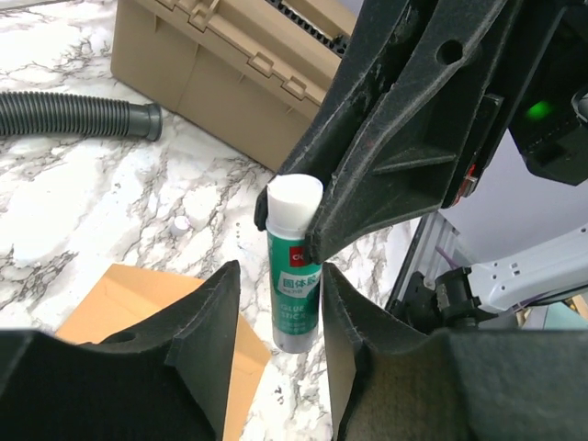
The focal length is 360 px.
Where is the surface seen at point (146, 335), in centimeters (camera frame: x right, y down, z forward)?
(-3.1, 2.3, 7.5)

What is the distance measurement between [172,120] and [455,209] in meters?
0.62

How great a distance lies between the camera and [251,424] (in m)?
0.41

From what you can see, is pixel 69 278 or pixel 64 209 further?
pixel 64 209

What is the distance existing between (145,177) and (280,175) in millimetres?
415

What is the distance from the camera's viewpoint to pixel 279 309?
140 millimetres

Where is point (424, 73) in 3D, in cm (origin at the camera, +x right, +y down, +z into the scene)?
(4.2, -5.0, 11.8)

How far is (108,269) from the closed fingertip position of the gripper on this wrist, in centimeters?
33.0

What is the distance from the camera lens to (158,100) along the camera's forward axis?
1.779 feet

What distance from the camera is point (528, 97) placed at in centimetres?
21.3

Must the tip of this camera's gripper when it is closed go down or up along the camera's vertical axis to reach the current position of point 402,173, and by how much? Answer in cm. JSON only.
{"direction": "up", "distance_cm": 4.0}

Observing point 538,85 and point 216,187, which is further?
point 216,187

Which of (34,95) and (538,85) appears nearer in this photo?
(538,85)

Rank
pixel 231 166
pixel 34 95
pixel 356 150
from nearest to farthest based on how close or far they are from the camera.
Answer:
1. pixel 356 150
2. pixel 34 95
3. pixel 231 166

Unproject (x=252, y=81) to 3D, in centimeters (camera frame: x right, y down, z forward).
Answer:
(-5.9, -18.7, 46.9)

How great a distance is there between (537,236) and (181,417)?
0.87 m

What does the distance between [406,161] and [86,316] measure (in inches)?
14.58

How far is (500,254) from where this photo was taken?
32.39 inches

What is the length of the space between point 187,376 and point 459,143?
0.13 m

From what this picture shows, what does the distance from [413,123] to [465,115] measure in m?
0.02

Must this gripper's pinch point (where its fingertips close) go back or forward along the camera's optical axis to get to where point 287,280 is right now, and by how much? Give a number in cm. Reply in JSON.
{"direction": "back", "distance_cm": 2.0}

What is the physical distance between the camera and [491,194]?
753mm

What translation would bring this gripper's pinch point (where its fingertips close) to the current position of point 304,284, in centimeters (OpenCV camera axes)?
(0.9, 0.3, -1.9)

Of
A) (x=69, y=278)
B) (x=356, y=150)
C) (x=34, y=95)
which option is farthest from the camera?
(x=34, y=95)

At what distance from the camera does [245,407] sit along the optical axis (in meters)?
0.41

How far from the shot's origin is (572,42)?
18.3 centimetres

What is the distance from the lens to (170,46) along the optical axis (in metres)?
0.46
